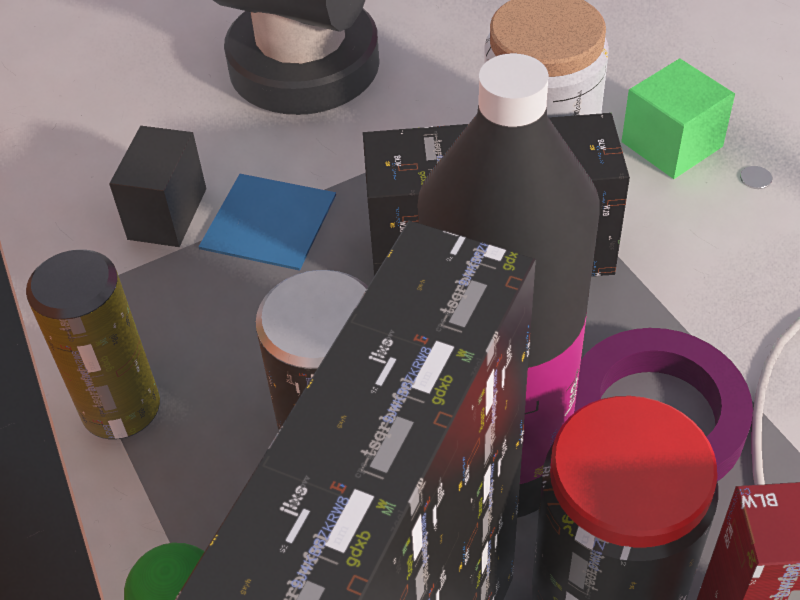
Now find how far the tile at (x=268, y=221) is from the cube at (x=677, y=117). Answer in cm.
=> Approximately 31.4 centimetres.
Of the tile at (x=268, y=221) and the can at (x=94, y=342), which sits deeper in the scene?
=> The tile.
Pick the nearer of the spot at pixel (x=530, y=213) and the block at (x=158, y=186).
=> The spot at pixel (x=530, y=213).
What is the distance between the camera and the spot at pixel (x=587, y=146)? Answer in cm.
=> Approximately 78.5 centimetres.
